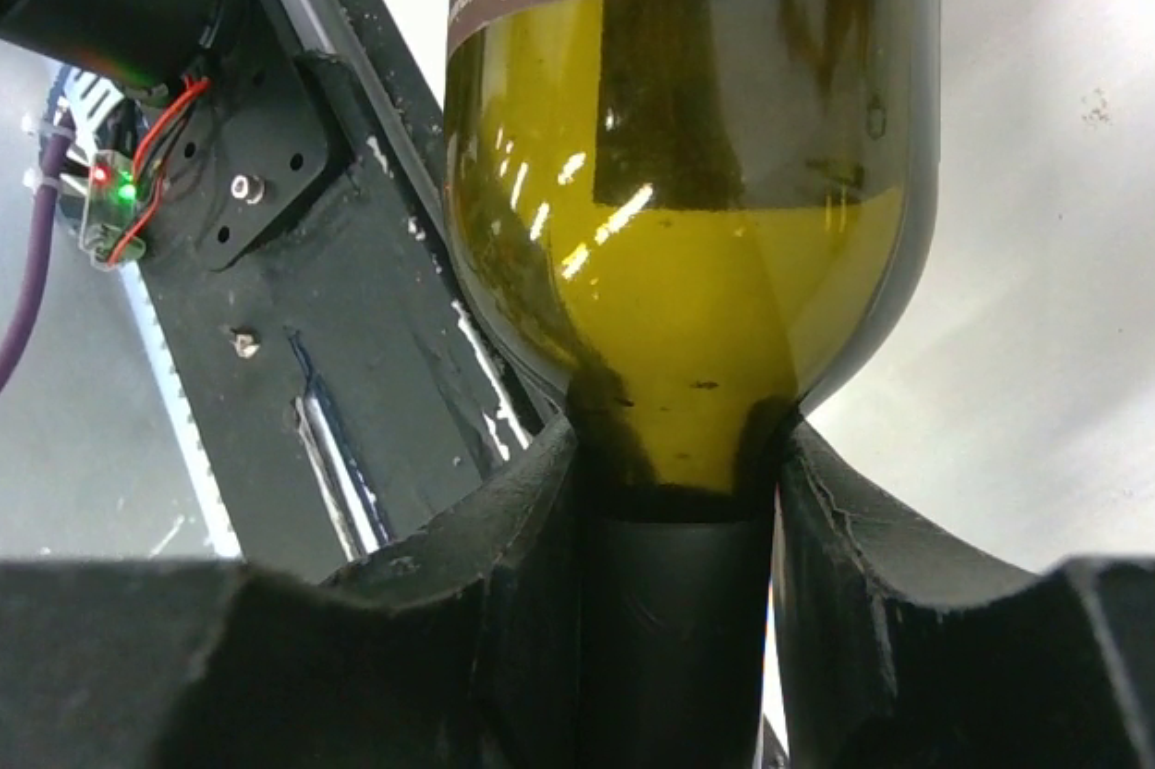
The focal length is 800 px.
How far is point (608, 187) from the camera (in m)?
0.095
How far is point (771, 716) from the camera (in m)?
0.195
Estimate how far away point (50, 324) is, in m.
0.326
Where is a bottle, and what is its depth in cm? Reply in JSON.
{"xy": [692, 76], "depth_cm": 9.1}
